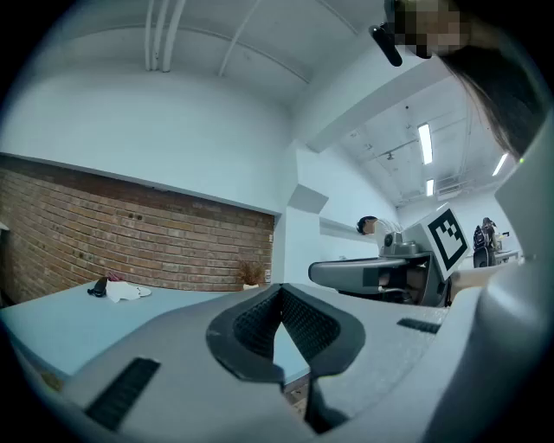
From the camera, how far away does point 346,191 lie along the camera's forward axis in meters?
1.96

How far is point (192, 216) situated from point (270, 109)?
1.63 metres

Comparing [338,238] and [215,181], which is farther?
[338,238]

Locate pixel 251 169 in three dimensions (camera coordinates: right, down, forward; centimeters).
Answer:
(-23.2, -44.6, 107.2)

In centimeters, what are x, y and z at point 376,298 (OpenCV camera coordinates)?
(10.8, 8.6, 11.2)

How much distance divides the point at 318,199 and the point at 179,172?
1.16 meters

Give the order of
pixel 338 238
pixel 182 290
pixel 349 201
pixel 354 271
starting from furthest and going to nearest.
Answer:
1. pixel 349 201
2. pixel 338 238
3. pixel 182 290
4. pixel 354 271

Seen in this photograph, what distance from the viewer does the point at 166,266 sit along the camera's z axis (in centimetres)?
69.3

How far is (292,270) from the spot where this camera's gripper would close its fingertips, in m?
0.97

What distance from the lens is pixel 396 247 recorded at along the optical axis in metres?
0.14

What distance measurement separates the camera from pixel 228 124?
102.6 centimetres

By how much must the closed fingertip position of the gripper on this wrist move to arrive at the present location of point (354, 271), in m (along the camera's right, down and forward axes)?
(0.070, -0.002, 0.008)

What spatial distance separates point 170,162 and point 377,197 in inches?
157.93

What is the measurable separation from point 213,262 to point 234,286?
0.25 m

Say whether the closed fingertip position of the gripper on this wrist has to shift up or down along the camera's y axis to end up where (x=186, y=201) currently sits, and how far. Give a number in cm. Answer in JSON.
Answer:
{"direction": "up", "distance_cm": 19.9}

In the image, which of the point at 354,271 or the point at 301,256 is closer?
the point at 354,271

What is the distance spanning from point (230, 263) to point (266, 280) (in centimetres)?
34.5

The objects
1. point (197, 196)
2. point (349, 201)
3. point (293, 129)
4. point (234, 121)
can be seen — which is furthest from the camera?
point (349, 201)

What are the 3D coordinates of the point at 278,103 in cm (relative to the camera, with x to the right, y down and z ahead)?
(0.0, -174.0, 155.1)

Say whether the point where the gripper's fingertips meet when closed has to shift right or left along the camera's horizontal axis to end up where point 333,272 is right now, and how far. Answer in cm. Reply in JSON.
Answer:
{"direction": "right", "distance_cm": 5.2}

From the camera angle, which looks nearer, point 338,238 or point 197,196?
point 197,196

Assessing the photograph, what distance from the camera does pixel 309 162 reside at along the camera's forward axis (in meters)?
1.19

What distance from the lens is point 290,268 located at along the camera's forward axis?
100.9cm

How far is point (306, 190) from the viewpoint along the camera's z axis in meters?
1.09

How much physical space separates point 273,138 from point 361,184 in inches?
83.20

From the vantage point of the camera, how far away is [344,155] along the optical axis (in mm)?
2294

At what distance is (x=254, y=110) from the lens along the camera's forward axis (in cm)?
124.8
